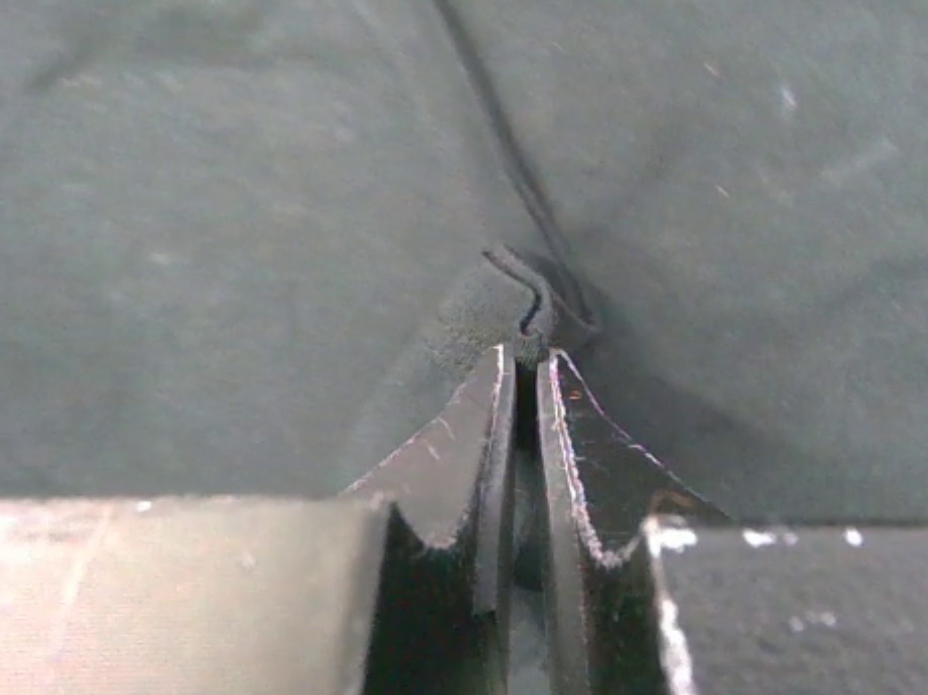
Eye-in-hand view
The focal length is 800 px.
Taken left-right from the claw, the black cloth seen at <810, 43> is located 55 millimetres right.
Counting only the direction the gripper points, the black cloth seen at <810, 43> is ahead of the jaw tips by 50 millimetres.
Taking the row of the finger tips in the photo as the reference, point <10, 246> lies above it.
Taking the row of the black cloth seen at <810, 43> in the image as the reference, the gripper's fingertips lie below it.
